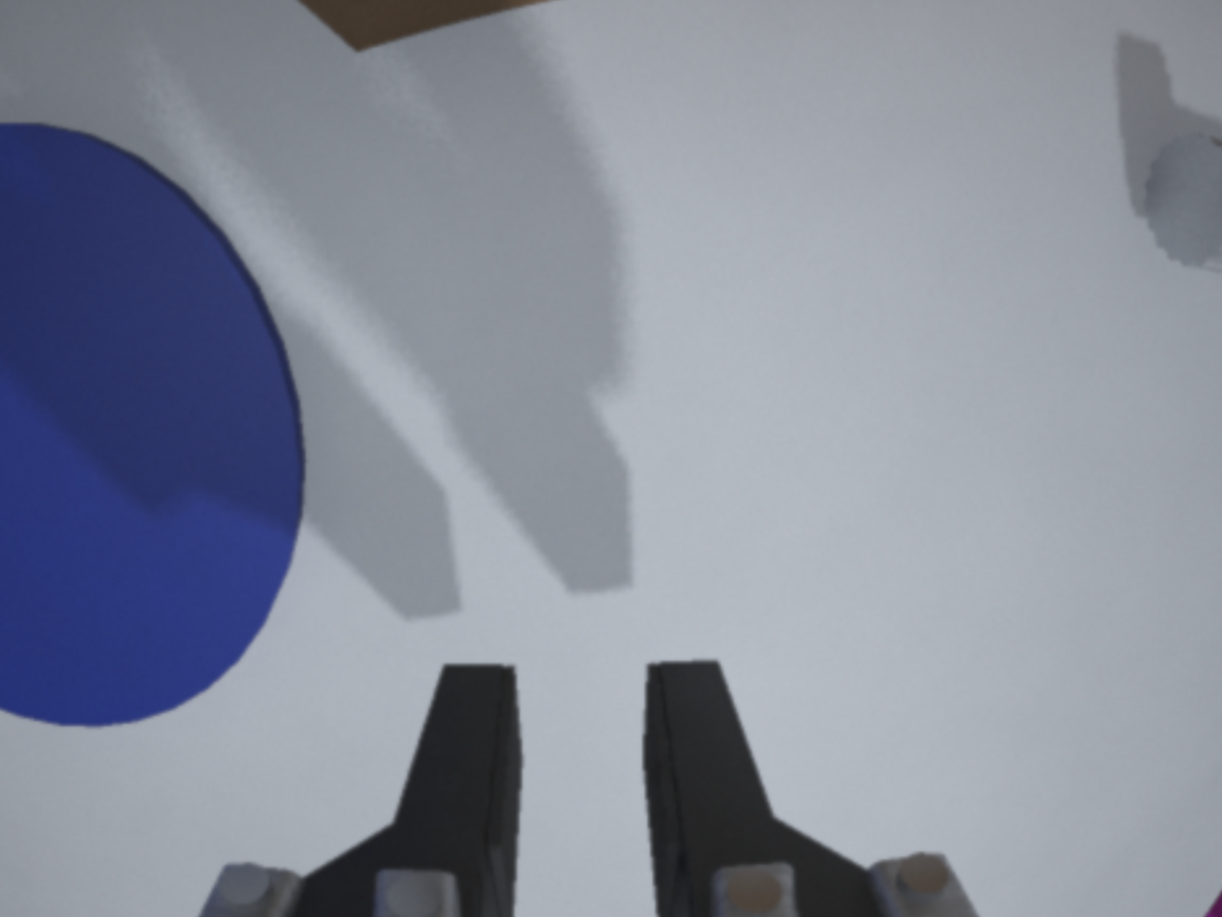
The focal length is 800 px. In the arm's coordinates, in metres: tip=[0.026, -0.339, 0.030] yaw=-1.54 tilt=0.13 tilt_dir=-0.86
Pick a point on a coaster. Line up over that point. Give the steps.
Coaster: at (48, 424)
Going straight down, the gripper lands at: (568, 642)
Error right in the image ≈ -0.065 m
Error up in the image ≈ 0.037 m
Image right, in the arm's axes = (cos(yaw), sin(yaw)) = (cos(-1.54), sin(-1.54)) = (0.031, -1.000)
Image up, in the arm's axes = (-sin(yaw), cos(yaw)) = (1.000, 0.031)
Move = error right × image right + error up × image up = -0.065 × (0.031, -1.000) + 0.037 × (1.000, 0.031) = (0.035, 0.066) m
Target = tip + move = (0.026, -0.339) + (0.035, 0.066) = (0.061, -0.273) m
Length of the move = √(0.035² + 0.066²) = 0.075 m
Already lined up (within 0.02 m)? 0.075 ≥ 0.02, so no
